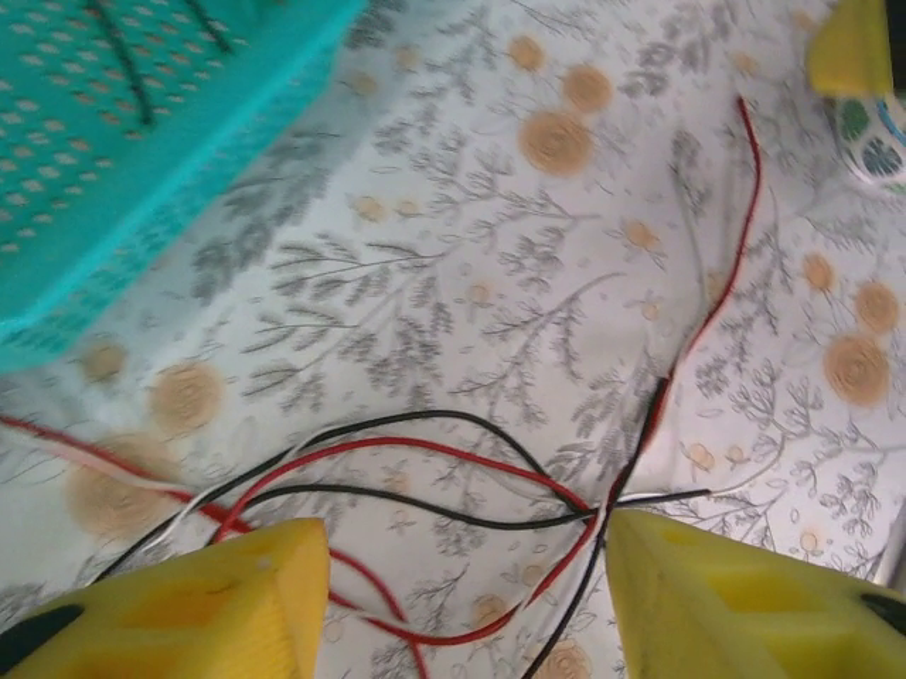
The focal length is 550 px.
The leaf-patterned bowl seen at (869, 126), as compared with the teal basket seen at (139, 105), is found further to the right in the image.
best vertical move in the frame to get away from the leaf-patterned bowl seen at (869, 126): down
